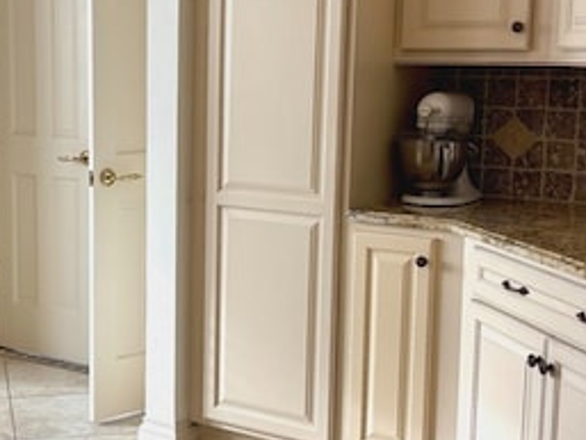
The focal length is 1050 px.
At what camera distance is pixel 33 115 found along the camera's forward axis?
4.46 meters

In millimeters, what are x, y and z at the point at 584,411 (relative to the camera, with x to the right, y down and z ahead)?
(678, 450, 2591)

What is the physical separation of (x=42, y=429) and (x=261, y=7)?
171 cm

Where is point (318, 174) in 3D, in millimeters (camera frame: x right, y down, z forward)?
(72, -139, 3245)

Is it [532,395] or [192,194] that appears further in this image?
[192,194]

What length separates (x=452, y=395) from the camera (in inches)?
125

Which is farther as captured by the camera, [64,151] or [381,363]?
[64,151]

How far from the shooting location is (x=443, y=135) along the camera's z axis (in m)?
3.36

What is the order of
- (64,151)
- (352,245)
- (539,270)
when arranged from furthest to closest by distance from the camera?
1. (64,151)
2. (352,245)
3. (539,270)

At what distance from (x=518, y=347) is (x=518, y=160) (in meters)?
0.90

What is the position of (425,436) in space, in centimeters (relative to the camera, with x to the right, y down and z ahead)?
(39, 65, 322)

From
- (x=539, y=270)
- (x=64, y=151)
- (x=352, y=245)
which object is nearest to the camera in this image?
(x=539, y=270)

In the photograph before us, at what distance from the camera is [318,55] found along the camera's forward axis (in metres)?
3.19

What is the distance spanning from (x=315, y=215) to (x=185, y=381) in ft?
2.50

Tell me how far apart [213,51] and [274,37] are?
0.72ft

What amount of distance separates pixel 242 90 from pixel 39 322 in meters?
1.81

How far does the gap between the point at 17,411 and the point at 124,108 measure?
4.07 ft

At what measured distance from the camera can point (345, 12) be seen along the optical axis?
3.15 metres

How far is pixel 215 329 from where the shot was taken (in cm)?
348

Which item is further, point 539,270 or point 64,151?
point 64,151

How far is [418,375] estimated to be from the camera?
3.21 metres

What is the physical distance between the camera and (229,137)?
11.0 feet

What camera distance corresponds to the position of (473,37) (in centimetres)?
322
